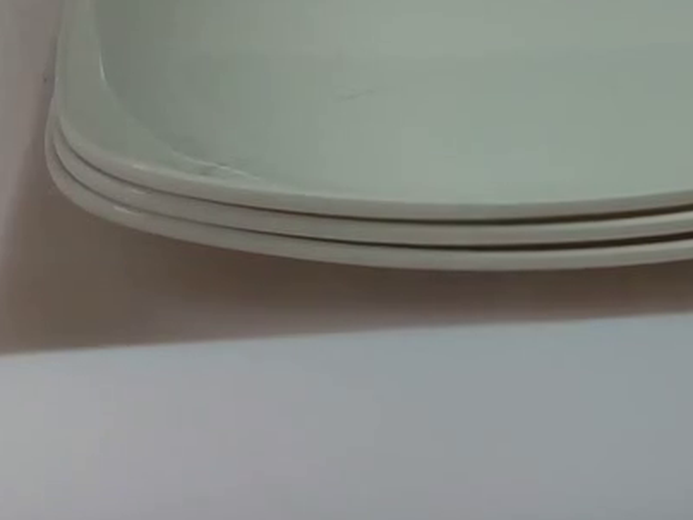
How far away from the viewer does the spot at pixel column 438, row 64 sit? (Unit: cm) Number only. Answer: 42.8
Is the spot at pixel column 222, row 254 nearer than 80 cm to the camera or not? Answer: yes
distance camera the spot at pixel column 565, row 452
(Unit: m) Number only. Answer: 0.134
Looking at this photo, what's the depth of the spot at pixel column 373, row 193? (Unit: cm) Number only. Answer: 34.6
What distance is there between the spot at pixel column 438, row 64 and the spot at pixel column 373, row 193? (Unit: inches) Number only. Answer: 3.7
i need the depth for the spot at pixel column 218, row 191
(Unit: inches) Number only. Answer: 13.7
